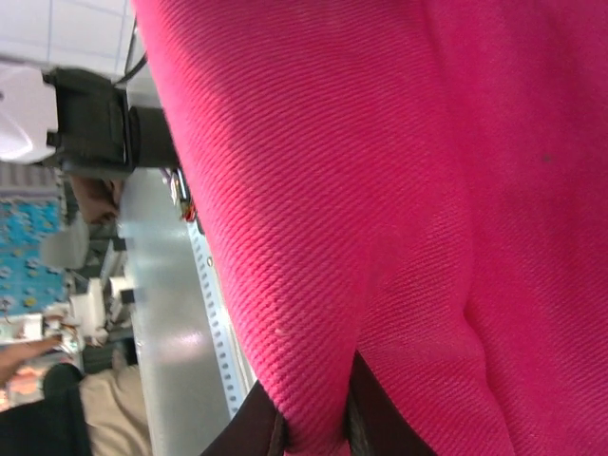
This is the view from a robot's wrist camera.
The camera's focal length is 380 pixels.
Q1. What's the z-distance of point (156, 340) from the camera? Tell me briefly.
A1. Roughly 62 cm from the viewpoint.

Q2. What's the distance between point (334, 327) and point (456, 39)? Tell me briefly.
A2. Just about 12 cm.

Q3. Report the point-to-point distance between point (207, 377) and point (541, 68). Tell me briefly.
A3. Estimated: 43 cm.

Q4. Does point (37, 46) lie beyond 40 cm of the camera? Answer yes or no.
A4. yes

Q5. Depth of point (456, 39) from the viewer? Tell me briefly.
A5. 14 cm from the camera.

Q6. Guess how far point (541, 68) is from the lens. Tell me briefly.
A6. It's roughly 13 cm from the lens.

